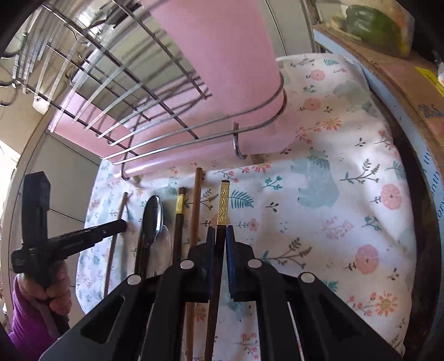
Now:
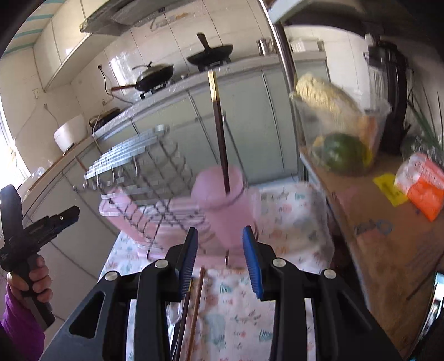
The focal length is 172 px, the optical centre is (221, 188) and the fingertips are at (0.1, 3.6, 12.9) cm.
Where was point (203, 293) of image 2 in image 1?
[204, 215]
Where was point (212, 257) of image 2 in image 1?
[213, 144]
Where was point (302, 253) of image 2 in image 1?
[362, 130]
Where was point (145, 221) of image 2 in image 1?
[112, 123]
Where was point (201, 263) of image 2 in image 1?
[195, 161]
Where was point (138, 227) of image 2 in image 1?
[101, 133]
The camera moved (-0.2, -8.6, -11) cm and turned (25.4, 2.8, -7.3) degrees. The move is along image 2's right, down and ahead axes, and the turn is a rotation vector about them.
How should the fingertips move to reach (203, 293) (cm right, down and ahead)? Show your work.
In image 1: (204, 215)
Lens distortion: too large to triangulate
Depth by eye ≈ 25.2 cm
Right of the camera ≈ -2.9 cm
Down from the camera ≈ 17.9 cm
Offset = (right, down, depth) − fingertips = (-2.9, 17.9, 25.2) − (0.1, 3.6, 12.9) = (-3.0, 14.3, 12.3) cm
Between the fingers? no
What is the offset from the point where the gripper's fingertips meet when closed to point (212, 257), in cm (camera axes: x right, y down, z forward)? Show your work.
In image 1: (213, 144)
Lens distortion: too large to triangulate
Depth by eye ≈ 26.6 cm
Right of the camera ≈ -1.3 cm
Down from the camera ≈ 11.2 cm
Offset = (right, down, depth) − fingertips = (-1.3, 11.2, 26.6) − (0.1, 3.6, 12.9) = (-1.4, 7.6, 13.7) cm
Between the fingers? no
